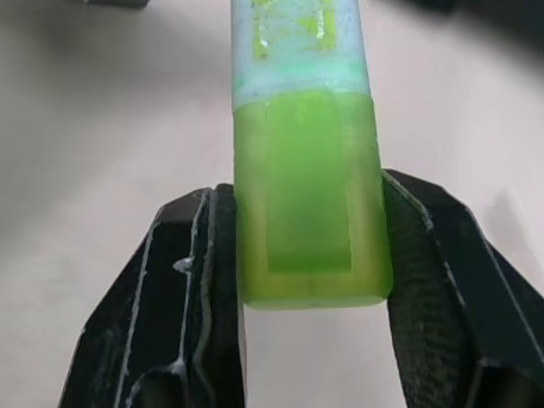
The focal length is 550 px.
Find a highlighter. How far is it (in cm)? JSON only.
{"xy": [303, 155], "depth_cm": 8.9}
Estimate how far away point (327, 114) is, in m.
0.092
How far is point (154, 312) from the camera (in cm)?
6.3
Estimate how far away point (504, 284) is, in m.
0.064
